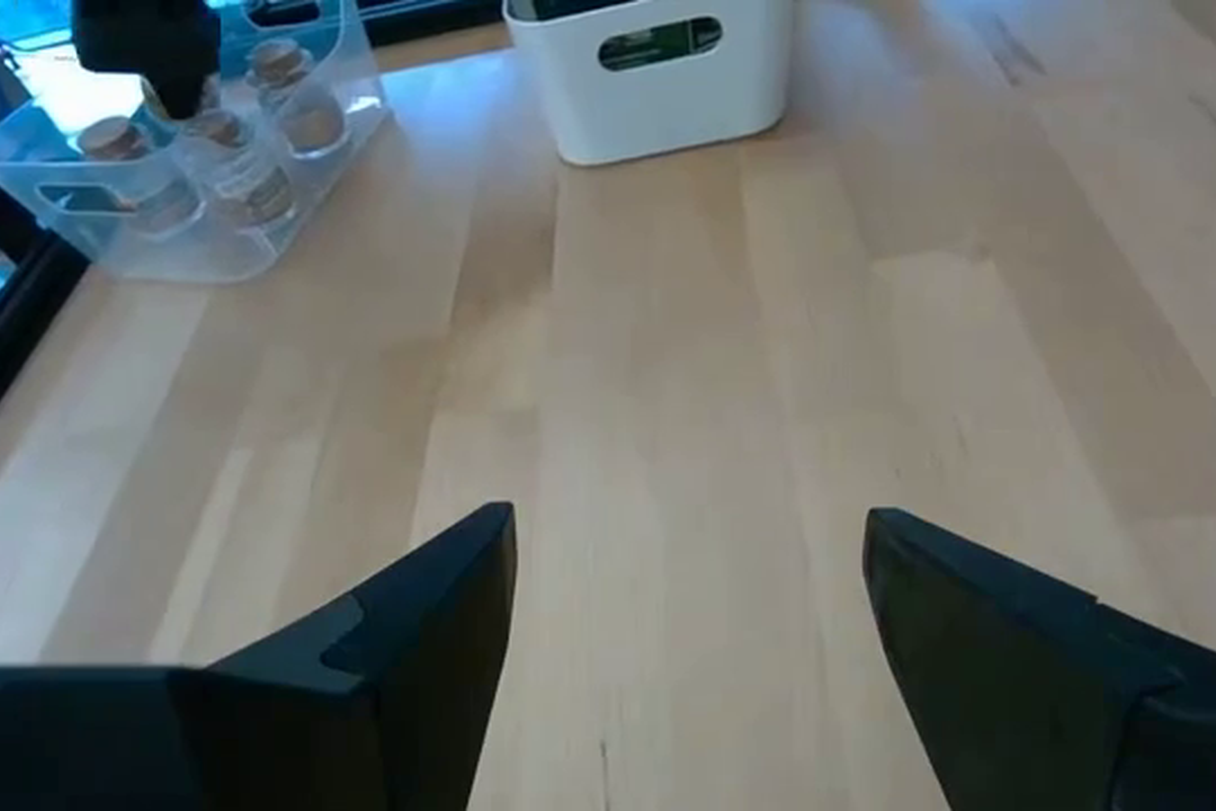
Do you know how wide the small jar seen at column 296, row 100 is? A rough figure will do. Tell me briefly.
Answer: The small jar seen at column 296, row 100 is approximately 4 centimeters in width.
